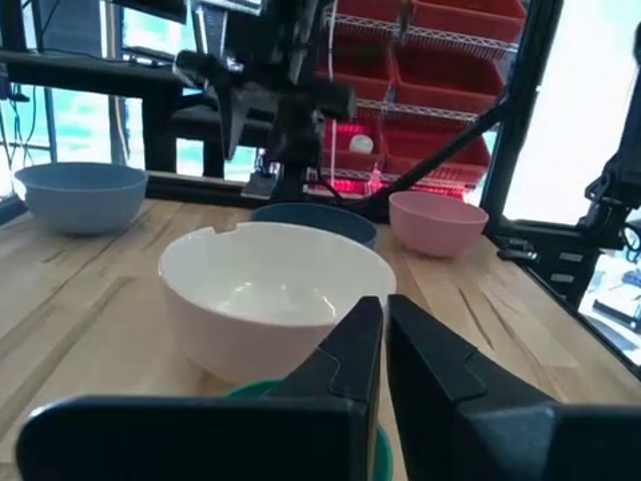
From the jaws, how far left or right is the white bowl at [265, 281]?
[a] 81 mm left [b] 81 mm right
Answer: [a] 81 mm left
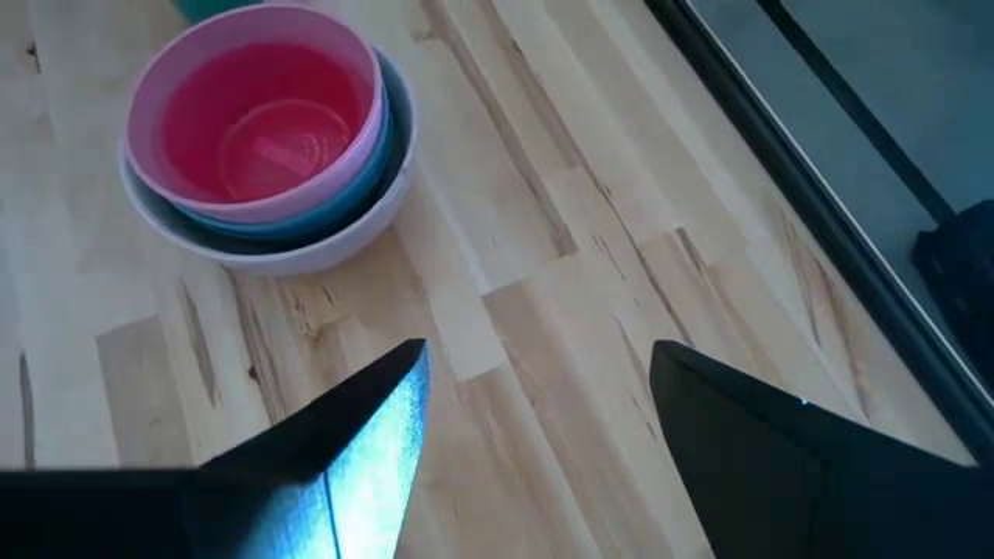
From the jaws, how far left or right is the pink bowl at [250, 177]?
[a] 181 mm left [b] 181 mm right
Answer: [a] 181 mm left
